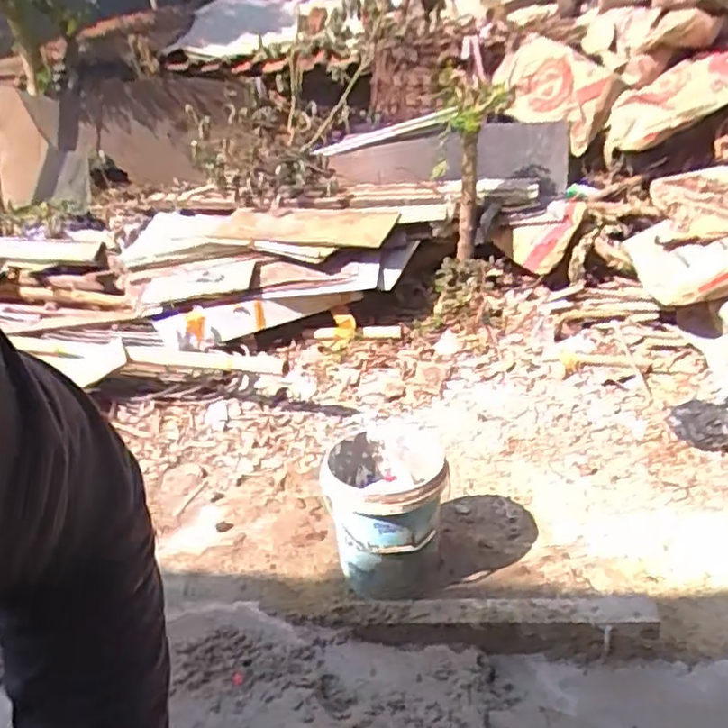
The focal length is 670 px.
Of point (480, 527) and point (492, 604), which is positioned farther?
point (480, 527)

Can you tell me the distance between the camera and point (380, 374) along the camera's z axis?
2585 millimetres

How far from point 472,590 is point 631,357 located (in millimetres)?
1378

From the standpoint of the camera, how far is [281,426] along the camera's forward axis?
2.40m

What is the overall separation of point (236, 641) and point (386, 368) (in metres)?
1.38

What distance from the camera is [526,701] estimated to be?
1.40 m

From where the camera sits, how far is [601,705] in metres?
1.40

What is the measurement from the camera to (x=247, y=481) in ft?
7.20

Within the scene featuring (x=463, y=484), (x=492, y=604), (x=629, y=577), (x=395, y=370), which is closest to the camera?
(x=492, y=604)

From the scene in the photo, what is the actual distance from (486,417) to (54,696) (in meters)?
2.11

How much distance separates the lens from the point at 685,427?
2194mm

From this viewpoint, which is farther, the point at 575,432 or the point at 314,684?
the point at 575,432

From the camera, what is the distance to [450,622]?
4.872 ft

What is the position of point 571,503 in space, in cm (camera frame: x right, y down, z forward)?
(62.0, 41.6, 199.0)

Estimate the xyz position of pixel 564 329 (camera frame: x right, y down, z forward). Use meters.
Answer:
(0.841, -0.146, 2.796)

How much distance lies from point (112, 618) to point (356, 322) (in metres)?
2.51

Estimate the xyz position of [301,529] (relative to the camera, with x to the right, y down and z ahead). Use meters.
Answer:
(-0.185, 0.489, 1.973)

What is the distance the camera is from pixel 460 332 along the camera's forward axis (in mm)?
2819

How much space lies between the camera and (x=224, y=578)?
1.83 metres

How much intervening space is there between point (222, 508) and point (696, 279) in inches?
76.36

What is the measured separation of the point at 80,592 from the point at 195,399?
89.04 inches

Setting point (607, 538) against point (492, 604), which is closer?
point (492, 604)

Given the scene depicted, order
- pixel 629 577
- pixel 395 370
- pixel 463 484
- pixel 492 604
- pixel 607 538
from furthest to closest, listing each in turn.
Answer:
pixel 395 370
pixel 463 484
pixel 607 538
pixel 629 577
pixel 492 604
